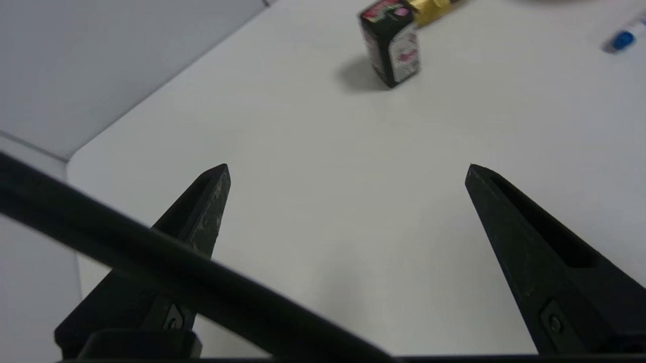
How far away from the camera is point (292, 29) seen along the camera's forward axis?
0.47 m

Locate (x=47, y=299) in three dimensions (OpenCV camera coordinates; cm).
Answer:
(-30.6, 12.9, 35.8)

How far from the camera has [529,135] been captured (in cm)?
29.4

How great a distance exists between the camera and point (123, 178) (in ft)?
1.52

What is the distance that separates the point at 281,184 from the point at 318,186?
0.148 feet

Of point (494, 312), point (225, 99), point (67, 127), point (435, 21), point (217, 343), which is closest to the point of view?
point (494, 312)

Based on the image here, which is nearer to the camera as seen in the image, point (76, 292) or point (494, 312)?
point (494, 312)

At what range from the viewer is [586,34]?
0.31 meters

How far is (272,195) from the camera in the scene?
1.194ft

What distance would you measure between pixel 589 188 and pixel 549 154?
0.04 m

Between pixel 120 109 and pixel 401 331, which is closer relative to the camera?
pixel 401 331

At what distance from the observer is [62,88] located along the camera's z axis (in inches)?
17.94

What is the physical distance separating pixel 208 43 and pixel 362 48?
0.837ft

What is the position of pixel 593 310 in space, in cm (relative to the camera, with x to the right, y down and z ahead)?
(5.5, 2.6, 6.6)

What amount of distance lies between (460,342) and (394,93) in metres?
0.25

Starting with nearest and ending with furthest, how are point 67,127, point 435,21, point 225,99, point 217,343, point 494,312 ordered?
1. point 494,312
2. point 217,343
3. point 435,21
4. point 225,99
5. point 67,127

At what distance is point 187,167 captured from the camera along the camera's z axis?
429 millimetres

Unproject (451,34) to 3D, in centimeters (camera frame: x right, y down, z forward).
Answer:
(14.8, -17.1, 37.0)

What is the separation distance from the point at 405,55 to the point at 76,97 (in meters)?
0.47

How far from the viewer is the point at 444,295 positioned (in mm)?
266

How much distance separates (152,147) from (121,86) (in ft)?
0.38

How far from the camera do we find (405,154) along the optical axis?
1.081ft

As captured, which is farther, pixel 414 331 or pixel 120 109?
pixel 120 109
